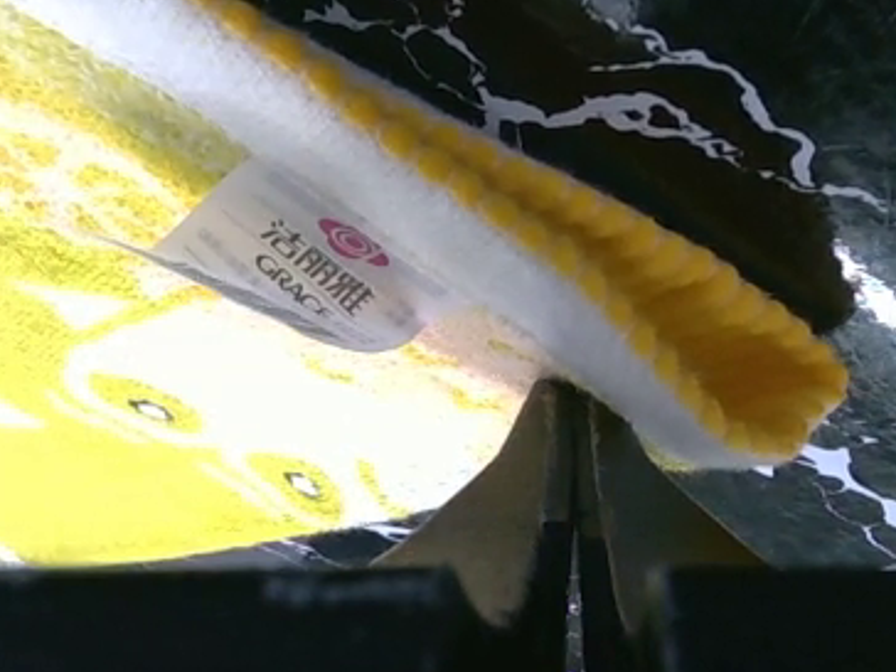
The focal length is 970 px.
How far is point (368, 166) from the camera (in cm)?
10.2
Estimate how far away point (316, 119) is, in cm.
9.8
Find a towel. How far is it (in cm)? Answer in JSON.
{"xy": [151, 284], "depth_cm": 14.0}
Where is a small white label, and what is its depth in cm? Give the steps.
Location: (267, 240)
Edge pixels: (199, 206), (430, 322)
Apparent span = sqrt((430 - 199)^2 + (322 - 206)^2) = 258 px
True span: about 3.2 cm
Distance from the camera = focal length * true span / apparent span = 970 * 3.2 / 258 = 12.0 cm
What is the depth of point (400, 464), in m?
0.182
